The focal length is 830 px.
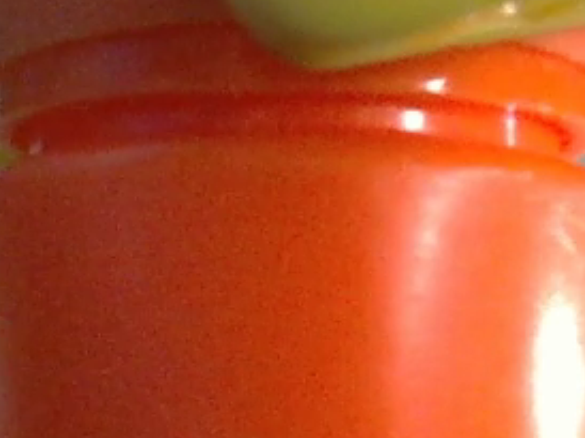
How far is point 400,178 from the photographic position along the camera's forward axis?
0.05 meters

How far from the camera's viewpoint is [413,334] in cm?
4.9

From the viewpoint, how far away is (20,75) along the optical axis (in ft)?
0.19

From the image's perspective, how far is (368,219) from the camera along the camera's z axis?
4.9cm

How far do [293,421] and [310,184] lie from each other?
1.4 cm

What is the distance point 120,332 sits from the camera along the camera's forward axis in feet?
0.16

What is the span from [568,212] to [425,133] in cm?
1.2

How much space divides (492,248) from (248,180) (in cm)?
1.6

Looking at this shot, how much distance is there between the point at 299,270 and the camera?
1.90 inches

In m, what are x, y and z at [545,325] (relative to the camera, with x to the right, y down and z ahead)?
(0.016, 0.007, 0.053)

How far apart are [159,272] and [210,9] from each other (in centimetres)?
1.6

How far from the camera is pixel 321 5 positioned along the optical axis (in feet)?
0.13

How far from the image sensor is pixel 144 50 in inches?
2.03

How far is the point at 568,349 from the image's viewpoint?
0.178 ft

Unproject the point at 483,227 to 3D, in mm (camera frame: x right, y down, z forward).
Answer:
(12, 1, 51)

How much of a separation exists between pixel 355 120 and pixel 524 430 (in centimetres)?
2.2

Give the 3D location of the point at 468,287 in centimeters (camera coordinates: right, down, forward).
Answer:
(1.1, 0.4, 5.1)

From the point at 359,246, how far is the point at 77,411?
20 millimetres
